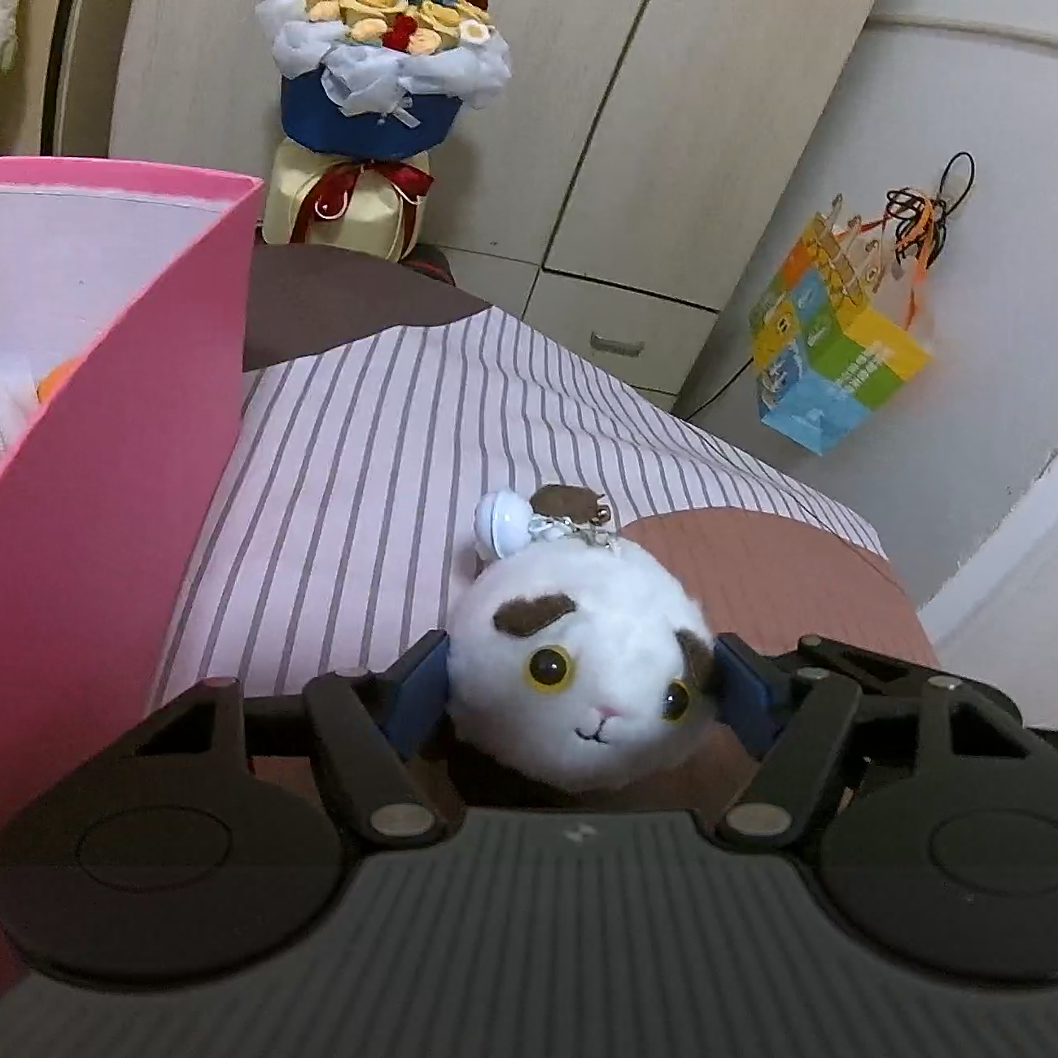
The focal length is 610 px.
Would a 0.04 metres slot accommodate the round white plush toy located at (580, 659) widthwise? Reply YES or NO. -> NO
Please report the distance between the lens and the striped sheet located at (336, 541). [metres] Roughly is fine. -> 0.21 metres
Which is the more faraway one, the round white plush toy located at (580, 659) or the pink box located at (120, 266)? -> the pink box
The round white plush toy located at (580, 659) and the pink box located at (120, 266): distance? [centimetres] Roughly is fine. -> 21 centimetres
